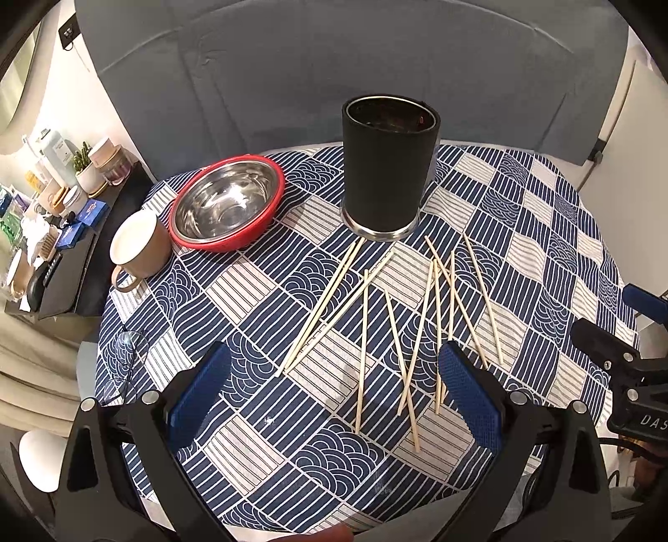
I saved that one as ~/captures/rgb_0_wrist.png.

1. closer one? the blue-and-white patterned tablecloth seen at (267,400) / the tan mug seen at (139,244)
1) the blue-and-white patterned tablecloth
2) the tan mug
1)
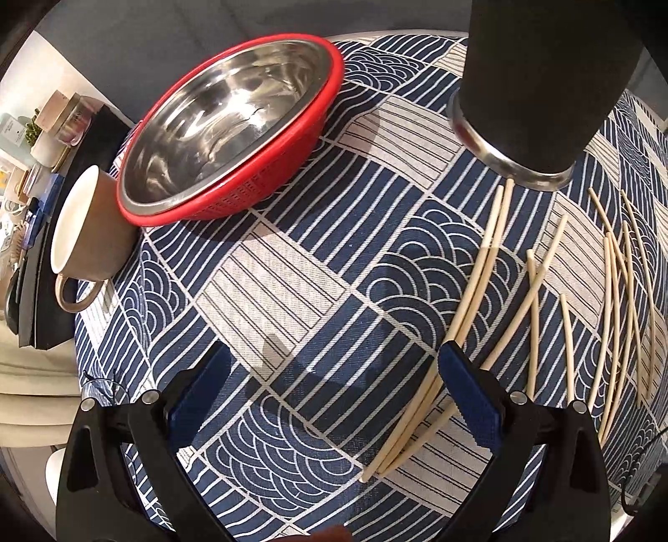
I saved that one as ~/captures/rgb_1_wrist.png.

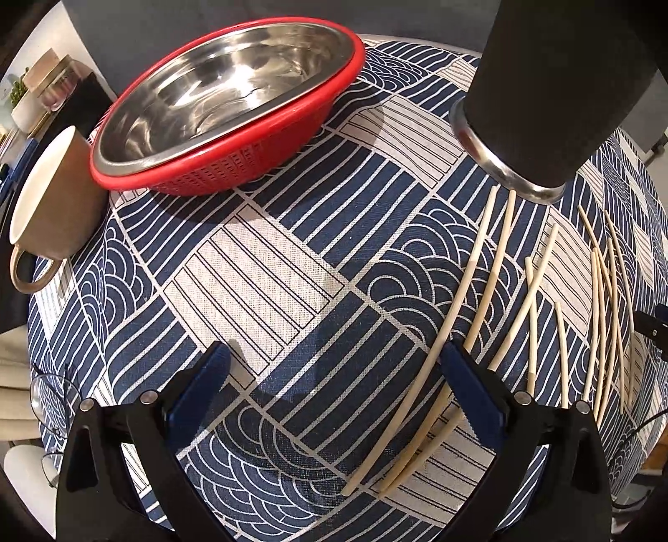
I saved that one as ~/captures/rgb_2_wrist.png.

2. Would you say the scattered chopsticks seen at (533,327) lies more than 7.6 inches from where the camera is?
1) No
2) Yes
1)
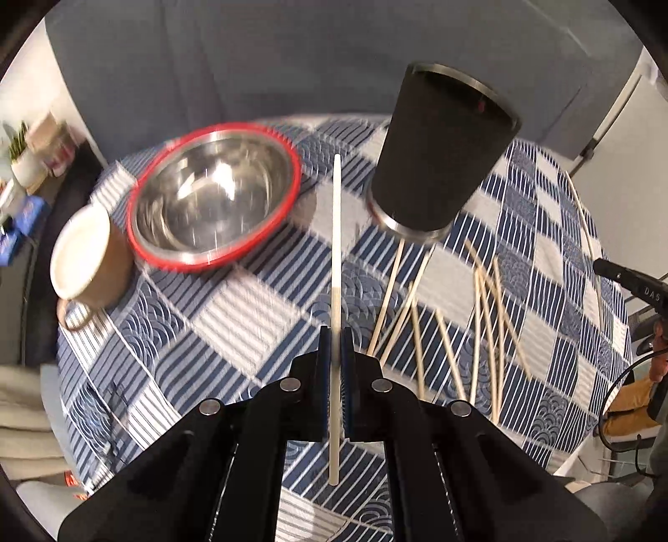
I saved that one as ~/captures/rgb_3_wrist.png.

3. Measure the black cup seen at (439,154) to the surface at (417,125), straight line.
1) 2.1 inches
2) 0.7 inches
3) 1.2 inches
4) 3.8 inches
3)
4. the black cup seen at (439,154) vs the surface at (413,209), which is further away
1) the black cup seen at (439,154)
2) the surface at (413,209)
2)
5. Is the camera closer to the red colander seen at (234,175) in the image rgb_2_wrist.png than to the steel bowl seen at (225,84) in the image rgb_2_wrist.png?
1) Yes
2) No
1)
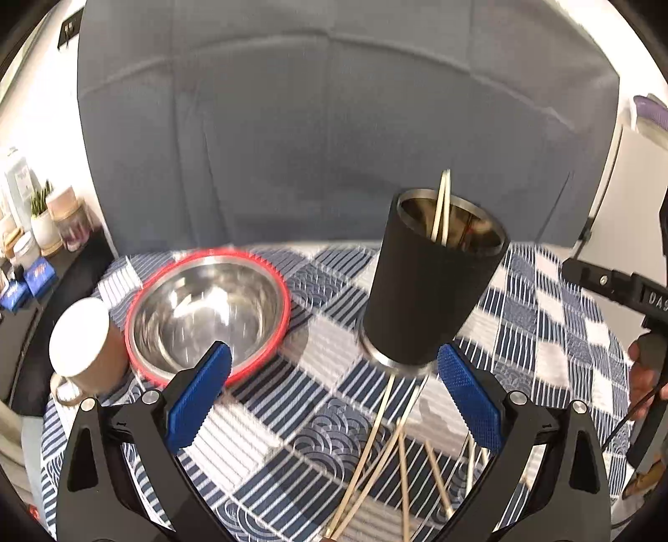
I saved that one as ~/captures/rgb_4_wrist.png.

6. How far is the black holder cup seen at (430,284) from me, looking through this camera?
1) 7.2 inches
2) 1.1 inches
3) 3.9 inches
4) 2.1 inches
1)
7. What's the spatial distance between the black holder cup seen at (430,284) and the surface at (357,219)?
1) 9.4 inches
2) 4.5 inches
1)
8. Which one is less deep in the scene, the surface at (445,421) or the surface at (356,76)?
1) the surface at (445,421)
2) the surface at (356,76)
1)
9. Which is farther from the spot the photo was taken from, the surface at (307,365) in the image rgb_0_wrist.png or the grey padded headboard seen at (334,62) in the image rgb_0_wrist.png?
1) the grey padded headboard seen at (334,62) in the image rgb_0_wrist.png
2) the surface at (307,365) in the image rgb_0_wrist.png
1)
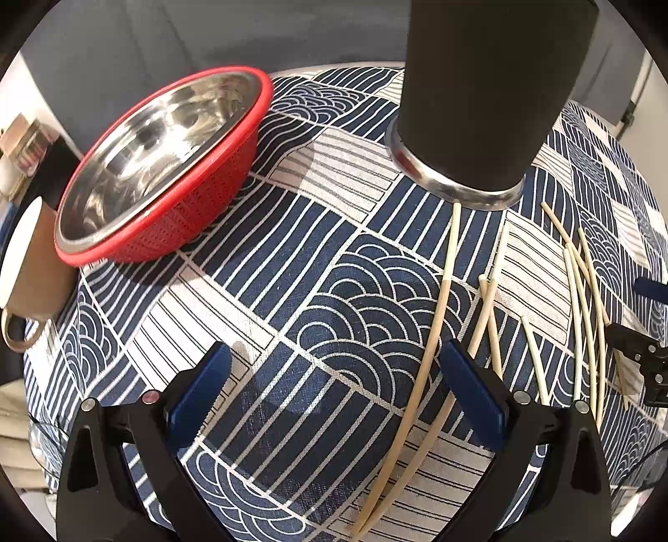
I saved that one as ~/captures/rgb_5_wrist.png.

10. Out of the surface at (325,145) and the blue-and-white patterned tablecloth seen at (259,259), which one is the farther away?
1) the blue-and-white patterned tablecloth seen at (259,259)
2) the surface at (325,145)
2)
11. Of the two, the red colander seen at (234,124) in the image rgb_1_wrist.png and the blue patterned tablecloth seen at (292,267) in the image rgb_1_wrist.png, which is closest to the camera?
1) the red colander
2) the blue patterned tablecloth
2)
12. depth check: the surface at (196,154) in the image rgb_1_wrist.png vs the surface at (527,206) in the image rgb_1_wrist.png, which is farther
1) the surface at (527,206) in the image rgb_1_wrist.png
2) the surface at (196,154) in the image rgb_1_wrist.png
2)
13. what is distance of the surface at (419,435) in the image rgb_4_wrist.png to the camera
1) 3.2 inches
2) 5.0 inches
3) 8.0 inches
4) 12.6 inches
3)
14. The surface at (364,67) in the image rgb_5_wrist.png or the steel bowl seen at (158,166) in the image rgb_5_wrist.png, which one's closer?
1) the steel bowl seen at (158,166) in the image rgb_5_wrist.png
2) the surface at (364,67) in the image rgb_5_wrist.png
1)
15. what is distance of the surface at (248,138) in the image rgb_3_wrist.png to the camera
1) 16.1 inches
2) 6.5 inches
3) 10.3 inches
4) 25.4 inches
3)
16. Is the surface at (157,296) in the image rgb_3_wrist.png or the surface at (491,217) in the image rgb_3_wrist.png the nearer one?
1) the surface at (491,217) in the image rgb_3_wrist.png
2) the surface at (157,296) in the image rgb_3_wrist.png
2)
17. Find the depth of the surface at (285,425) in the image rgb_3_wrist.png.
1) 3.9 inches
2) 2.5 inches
2)
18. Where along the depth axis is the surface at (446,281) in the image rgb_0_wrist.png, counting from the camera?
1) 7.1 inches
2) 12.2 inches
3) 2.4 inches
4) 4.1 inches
2)
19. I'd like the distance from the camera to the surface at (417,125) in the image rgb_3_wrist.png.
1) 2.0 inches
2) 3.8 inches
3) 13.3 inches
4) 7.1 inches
4)
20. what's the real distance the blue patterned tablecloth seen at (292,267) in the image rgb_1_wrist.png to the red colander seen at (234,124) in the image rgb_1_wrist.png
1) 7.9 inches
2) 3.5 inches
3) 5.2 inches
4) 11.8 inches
3)
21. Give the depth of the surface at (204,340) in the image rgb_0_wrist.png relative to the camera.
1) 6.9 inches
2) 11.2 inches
2)
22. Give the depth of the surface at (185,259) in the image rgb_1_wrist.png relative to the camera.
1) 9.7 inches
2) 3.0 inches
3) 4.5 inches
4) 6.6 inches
4)
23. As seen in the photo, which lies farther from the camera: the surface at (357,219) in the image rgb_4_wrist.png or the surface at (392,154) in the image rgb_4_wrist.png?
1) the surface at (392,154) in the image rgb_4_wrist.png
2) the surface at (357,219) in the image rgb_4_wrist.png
2)
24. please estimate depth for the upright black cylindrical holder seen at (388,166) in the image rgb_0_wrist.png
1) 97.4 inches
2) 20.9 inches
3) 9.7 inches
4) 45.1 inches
3)
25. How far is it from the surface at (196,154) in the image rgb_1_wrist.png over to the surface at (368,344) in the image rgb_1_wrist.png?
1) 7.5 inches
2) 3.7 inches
1)
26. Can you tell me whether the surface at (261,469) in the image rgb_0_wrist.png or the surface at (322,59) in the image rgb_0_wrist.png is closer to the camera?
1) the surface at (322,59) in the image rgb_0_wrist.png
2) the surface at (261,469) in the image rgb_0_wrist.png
2)
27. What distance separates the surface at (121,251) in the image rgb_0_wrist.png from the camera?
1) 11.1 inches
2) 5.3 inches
1)
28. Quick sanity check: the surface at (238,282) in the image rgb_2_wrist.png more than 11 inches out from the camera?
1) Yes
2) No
2)
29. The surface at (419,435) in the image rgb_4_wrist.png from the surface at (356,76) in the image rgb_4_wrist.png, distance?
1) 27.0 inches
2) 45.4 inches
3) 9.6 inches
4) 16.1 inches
4)
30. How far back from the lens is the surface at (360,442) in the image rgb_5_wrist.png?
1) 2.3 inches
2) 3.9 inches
2)
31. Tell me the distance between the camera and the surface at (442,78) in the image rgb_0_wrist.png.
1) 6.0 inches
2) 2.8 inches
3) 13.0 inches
3)
